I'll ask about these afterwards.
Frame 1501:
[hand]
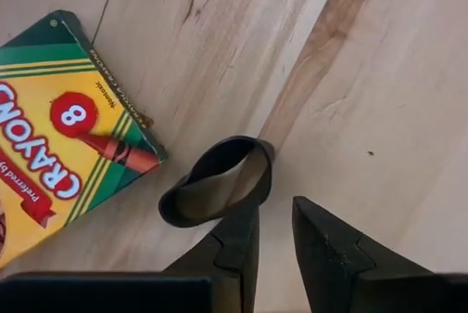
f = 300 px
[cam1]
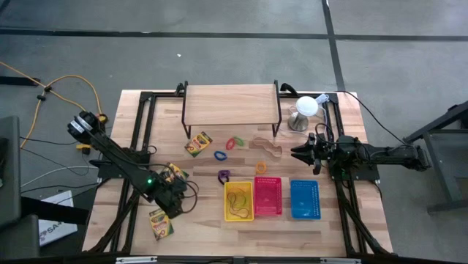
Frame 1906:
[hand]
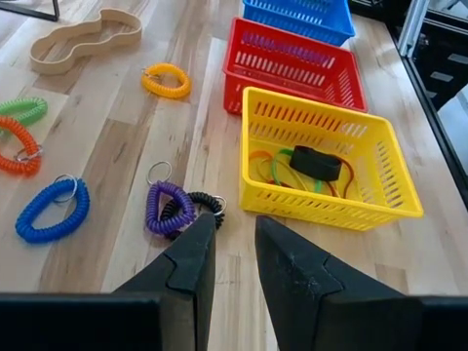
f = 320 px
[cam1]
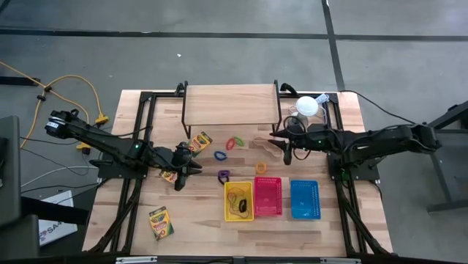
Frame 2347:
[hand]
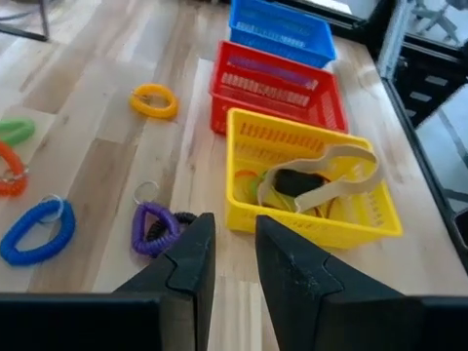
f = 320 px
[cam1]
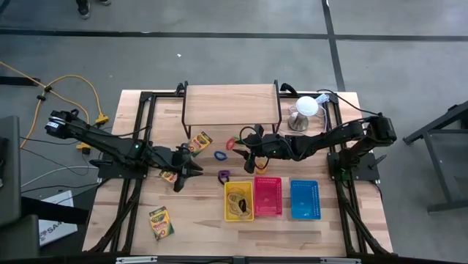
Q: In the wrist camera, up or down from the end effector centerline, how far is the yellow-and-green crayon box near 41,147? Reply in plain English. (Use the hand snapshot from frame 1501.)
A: In tool coordinates, the vertical delta from the gripper's pointing axis to the yellow-and-green crayon box near 41,147 is 0.019m up.
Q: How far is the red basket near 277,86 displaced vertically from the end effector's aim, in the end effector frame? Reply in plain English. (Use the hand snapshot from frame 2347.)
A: The gripper's vertical error to the red basket near 277,86, expressed in its own frame, is 0.028m up.
